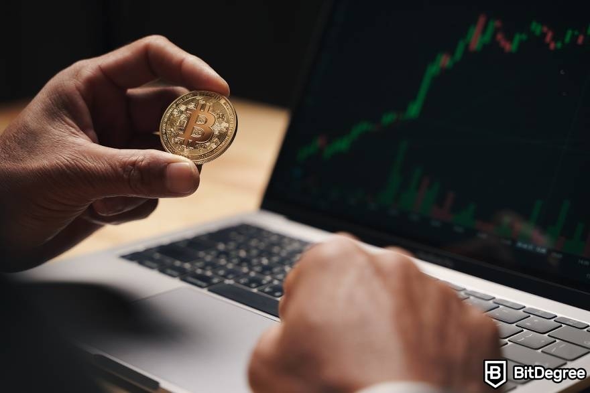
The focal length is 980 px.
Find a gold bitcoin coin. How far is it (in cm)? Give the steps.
Position in the image: (198, 126)
Edges: (159, 138), (235, 114)
Size in pixels = √((235 − 159)² + (138 − 114)²) = 80 px
Actual size ≈ 4.0 cm
Depth = focal length × actual size ÷ size in pixels = 980 × 4.0 ÷ 80 = 49.0 cm
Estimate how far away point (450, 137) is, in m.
0.554
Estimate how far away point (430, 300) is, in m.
0.390
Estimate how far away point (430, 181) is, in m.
0.558
